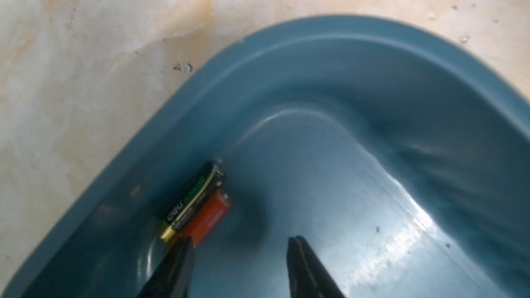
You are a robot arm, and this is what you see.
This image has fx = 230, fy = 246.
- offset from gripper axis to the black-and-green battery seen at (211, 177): left: 1.7 cm, up: 1.2 cm
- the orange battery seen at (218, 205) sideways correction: left: 1.4 cm
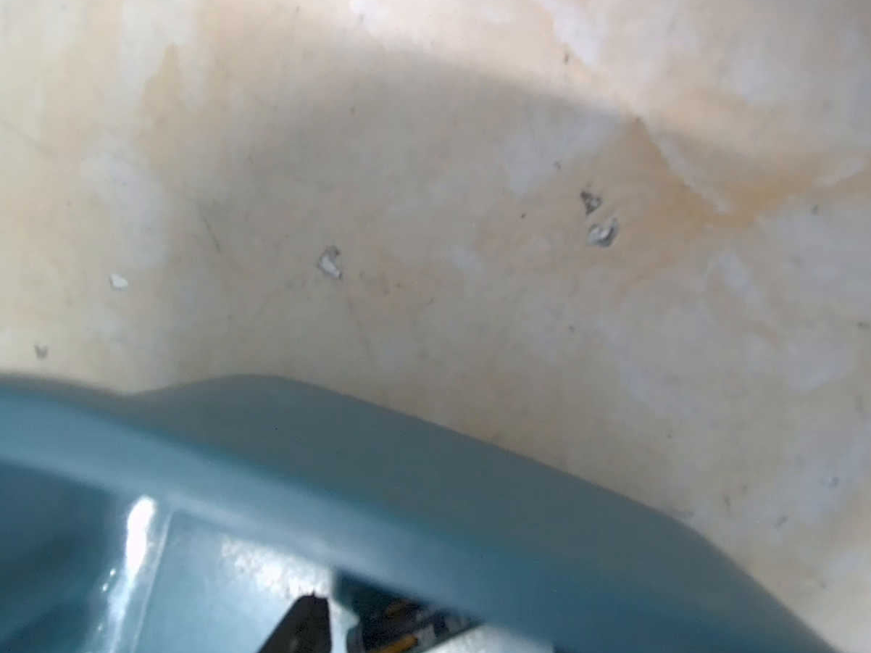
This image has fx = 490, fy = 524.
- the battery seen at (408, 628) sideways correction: left: 0.7 cm
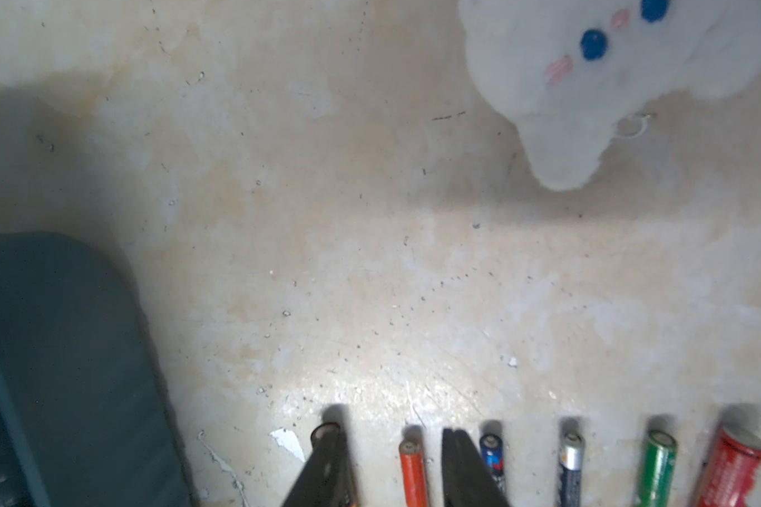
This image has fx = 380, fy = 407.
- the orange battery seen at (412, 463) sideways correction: right: 1.1 cm
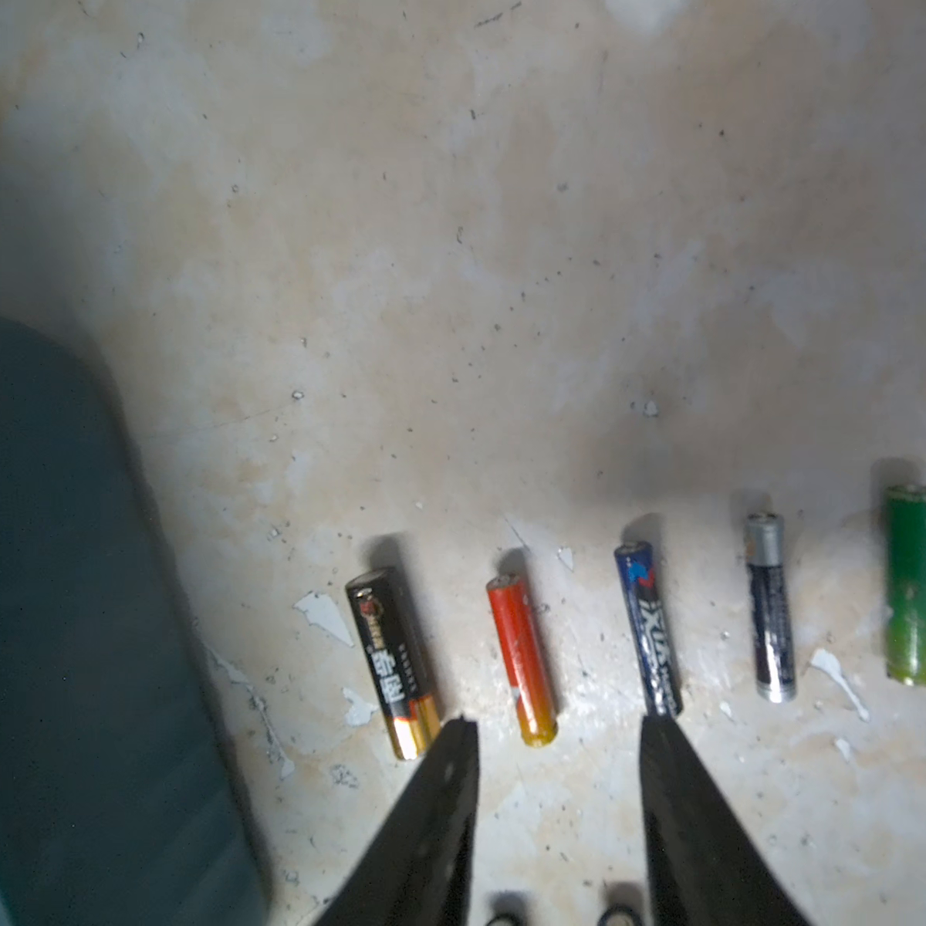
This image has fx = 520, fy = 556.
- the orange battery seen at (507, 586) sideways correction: left: 1.2 cm
